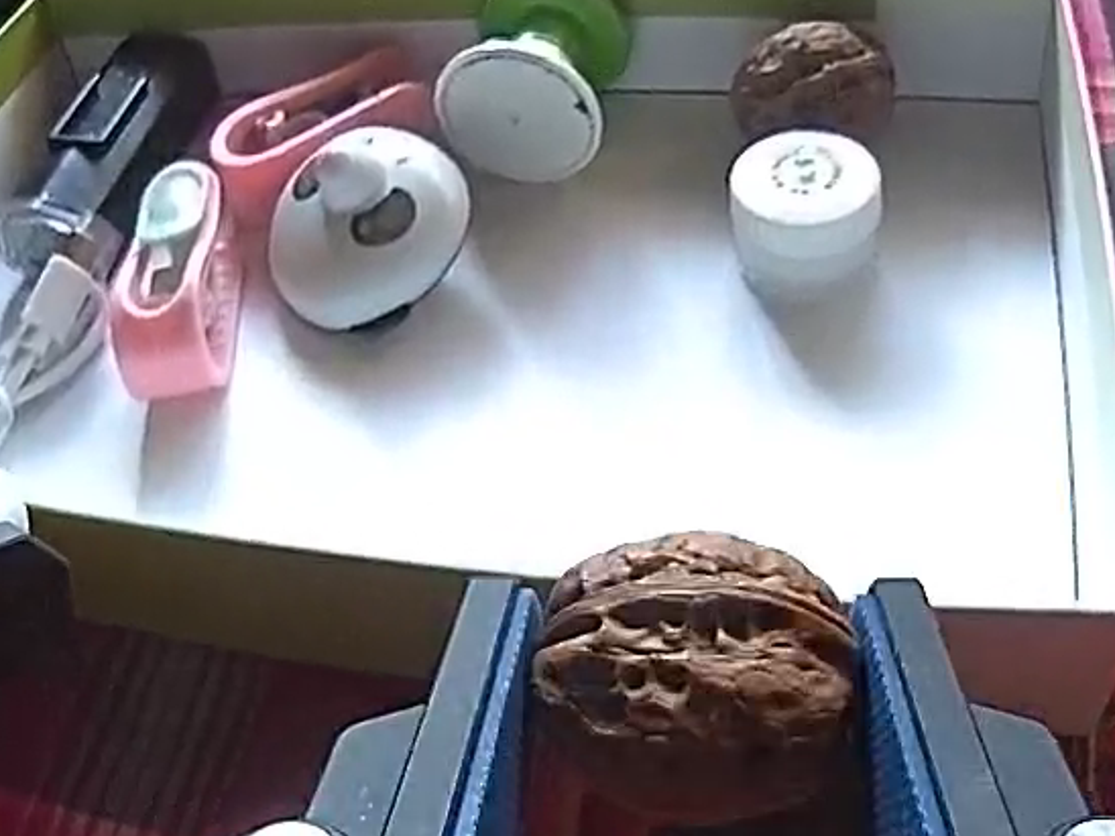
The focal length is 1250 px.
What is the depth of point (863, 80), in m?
0.23
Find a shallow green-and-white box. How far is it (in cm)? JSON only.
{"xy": [593, 381], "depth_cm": 21.5}
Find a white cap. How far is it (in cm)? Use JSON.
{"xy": [808, 190], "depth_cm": 21.6}
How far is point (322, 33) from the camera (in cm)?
27.1
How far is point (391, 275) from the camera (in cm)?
22.0
